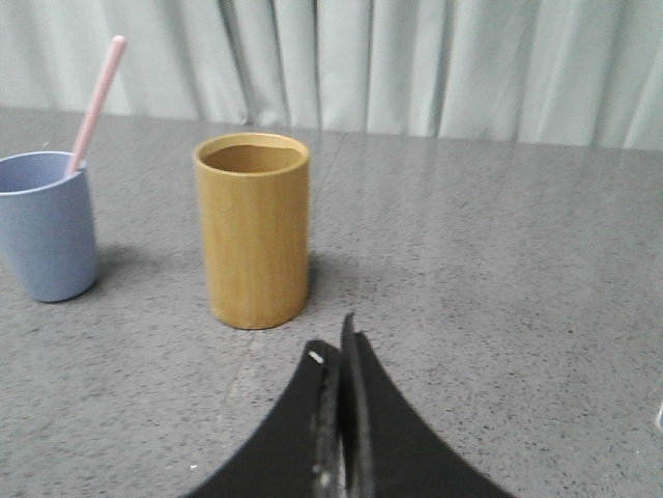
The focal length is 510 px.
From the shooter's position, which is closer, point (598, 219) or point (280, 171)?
point (280, 171)

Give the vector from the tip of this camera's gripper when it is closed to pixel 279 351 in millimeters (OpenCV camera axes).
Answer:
(-39, 51, 255)

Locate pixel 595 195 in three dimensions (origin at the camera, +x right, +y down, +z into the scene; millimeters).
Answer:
(311, -48, 599)

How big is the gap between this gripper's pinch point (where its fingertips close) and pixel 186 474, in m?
0.21

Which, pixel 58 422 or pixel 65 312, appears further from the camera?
pixel 65 312

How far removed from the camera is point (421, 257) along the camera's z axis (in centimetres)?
48.2

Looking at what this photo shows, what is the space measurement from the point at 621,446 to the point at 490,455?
0.08m

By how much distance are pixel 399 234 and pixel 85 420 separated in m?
0.32

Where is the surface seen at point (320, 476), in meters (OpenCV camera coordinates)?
(-0.001, 0.030, 0.065)

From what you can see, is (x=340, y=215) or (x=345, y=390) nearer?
(x=345, y=390)

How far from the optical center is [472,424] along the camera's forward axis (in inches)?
12.50

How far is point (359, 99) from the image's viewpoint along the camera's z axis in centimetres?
75.3

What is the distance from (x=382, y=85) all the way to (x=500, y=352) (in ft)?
1.55

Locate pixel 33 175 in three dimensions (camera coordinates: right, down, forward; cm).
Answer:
(-24.4, -5.0, 42.6)

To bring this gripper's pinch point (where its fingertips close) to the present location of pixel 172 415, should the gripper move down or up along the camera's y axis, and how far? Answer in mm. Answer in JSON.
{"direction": "down", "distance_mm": 80}

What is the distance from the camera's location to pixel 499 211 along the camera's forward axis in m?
0.56

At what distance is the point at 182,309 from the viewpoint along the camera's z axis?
412mm

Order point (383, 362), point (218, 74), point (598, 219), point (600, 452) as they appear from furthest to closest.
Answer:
point (218, 74) → point (598, 219) → point (383, 362) → point (600, 452)

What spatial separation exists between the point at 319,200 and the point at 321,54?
267 mm

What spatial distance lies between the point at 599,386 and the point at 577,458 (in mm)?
66

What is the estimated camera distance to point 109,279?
448 mm

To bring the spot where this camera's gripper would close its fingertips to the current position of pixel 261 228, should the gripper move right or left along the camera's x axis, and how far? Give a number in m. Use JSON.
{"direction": "left", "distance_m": 0.049}

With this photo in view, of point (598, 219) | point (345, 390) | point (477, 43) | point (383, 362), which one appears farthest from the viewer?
point (477, 43)

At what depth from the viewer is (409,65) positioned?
0.72 meters

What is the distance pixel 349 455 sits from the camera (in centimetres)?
9.1

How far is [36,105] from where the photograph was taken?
0.86m

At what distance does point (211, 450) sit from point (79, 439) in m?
0.08
